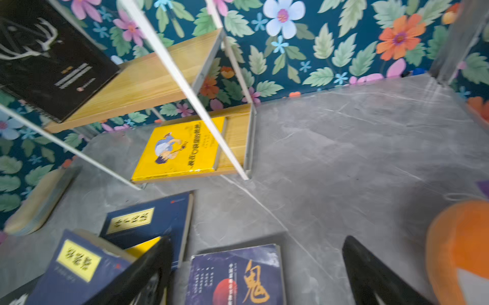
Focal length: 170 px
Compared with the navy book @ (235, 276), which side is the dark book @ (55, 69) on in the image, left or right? left
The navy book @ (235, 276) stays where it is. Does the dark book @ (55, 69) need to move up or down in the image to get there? down
